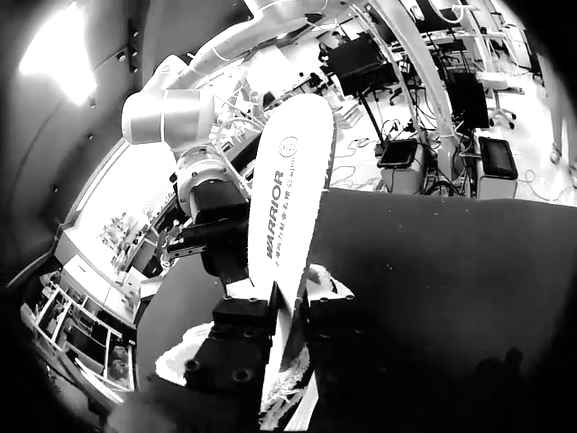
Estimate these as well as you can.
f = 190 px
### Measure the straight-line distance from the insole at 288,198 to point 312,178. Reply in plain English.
About 19 mm apart.

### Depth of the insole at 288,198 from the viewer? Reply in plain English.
Roughly 101 mm from the viewpoint.

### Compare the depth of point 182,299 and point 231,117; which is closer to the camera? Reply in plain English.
Point 182,299 is closer to the camera.

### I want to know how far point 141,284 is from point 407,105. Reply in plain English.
About 3483 mm.

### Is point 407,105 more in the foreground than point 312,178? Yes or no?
no

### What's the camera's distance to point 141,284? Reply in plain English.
The depth is 1075 mm.

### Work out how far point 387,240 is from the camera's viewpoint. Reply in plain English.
Estimated at 188 mm.

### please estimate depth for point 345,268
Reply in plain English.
I'd say 198 mm.

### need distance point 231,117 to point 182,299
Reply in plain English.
Roughly 1266 mm in a straight line.

